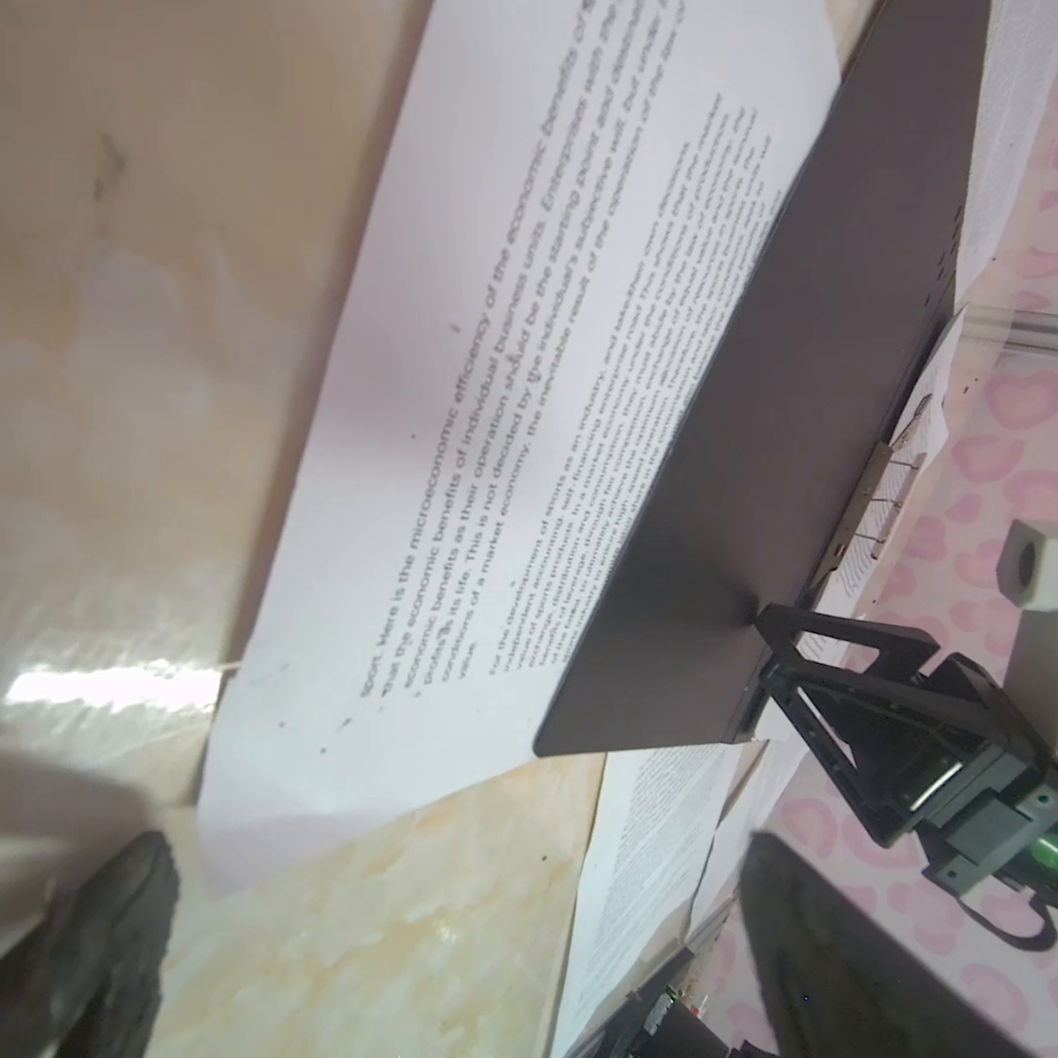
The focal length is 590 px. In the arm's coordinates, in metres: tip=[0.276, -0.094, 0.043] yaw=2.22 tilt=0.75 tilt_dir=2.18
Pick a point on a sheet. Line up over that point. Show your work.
Sheet: pixel (606, 137)
Spot straight below the gripper: (319, 734)
Offset right in the picture ≈ 0.074 m
Offset up in the picture ≈ 0.098 m
Picture right, in the arm's axes = (cos(yaw), sin(yaw)) = (cos(2.22), sin(2.22)) = (-0.605, 0.797)
Picture up, in the arm's axes = (-sin(yaw), cos(yaw)) = (-0.797, -0.605)
Move = offset right × picture right + offset up × picture up = 0.074 × (-0.605, 0.797) + 0.098 × (-0.797, -0.605) = (-0.123, 0.000) m
New position = tip + move = (0.276, -0.094) + (-0.123, 0.000) = (0.153, -0.094) m
Length of the move = √((-0.123)² + 0.000²) = 0.123 m
Already lined up (within 0.02 m)? 0.123 ≥ 0.02, so no
